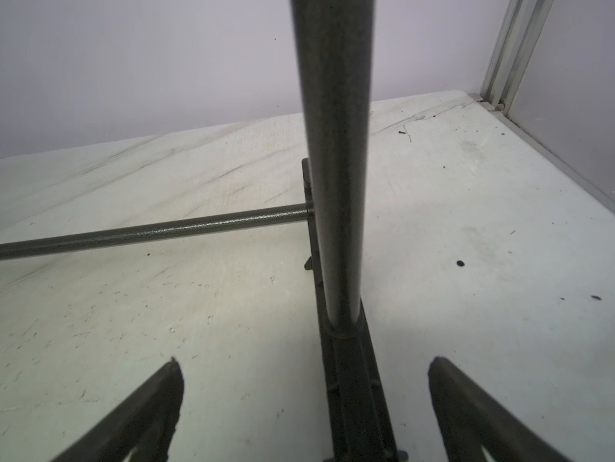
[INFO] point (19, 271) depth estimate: 22.0 centimeters
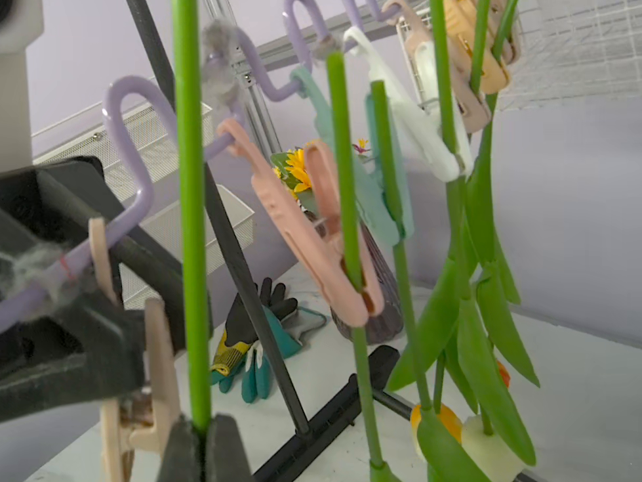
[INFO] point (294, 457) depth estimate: 52.9 centimeters
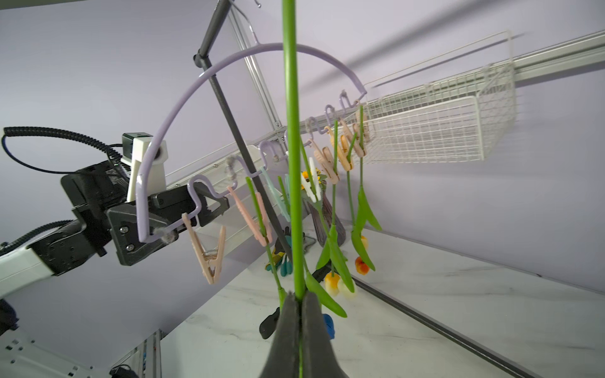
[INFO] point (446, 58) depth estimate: 38.9 centimeters
